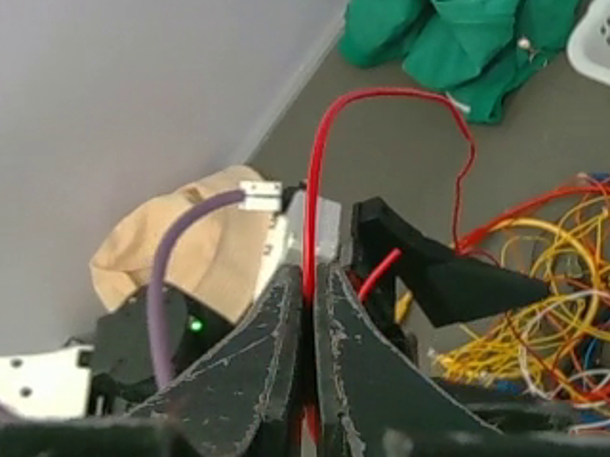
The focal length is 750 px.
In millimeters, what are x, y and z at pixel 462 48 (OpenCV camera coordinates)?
(161, -185, 750)

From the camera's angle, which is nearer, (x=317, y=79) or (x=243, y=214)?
(x=243, y=214)

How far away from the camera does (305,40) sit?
1.012m

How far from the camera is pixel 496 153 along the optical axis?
76.5cm

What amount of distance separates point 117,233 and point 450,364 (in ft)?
1.451

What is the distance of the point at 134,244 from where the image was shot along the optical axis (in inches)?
35.61

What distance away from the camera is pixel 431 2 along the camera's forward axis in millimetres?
787

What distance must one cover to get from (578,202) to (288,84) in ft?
1.454

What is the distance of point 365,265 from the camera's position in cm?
42.0

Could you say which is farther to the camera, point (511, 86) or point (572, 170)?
point (511, 86)

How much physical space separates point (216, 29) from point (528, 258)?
0.488m

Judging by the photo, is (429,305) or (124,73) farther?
(124,73)

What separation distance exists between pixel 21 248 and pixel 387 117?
0.451m

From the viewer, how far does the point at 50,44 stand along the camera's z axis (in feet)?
2.642

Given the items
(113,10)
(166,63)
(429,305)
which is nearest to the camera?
(429,305)

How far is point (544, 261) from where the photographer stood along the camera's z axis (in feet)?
2.229

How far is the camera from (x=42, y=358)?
1.534 feet

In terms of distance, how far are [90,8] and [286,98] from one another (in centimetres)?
27.7

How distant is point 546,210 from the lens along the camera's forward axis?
70.5 cm

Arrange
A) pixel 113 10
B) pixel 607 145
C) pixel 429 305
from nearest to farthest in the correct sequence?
pixel 429 305, pixel 607 145, pixel 113 10

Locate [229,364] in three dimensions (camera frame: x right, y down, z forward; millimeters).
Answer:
(-9, 17, 95)

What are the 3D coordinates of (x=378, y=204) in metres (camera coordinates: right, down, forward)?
(0.043, -0.014, 0.438)

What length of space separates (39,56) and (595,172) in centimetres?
58.8
